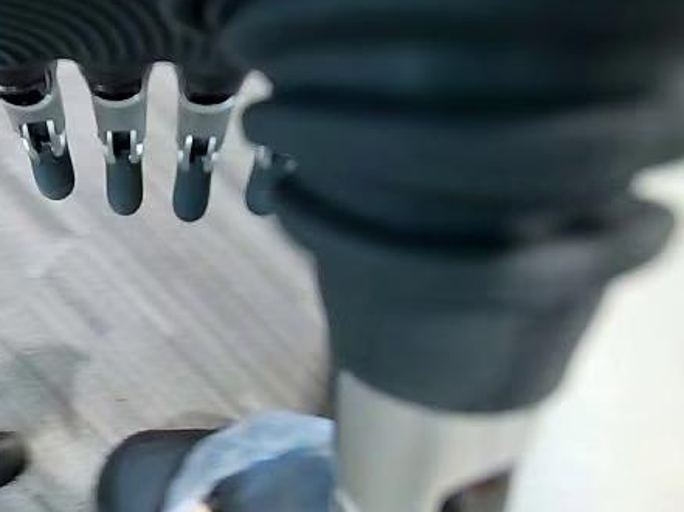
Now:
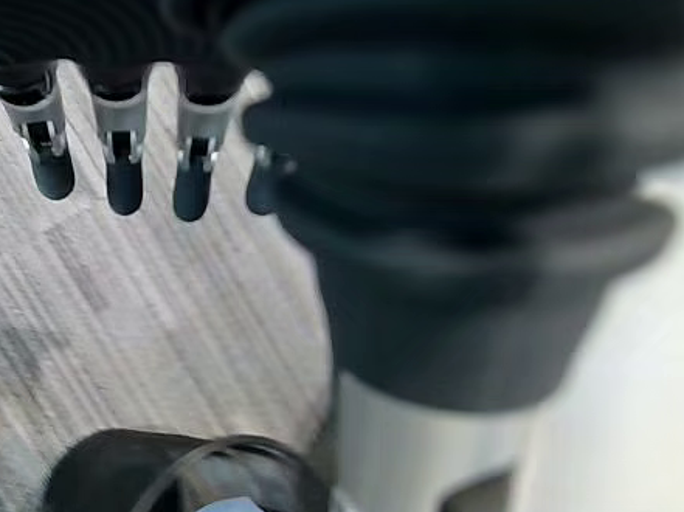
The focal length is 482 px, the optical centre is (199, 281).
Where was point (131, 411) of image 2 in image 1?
[151, 414]
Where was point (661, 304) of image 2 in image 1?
hidden
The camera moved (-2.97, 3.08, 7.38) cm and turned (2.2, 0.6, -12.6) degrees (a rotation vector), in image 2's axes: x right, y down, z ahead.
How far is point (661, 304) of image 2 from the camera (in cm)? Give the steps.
Same point in image 1: hidden, so can't triangulate
Depth ≈ 43.2 cm
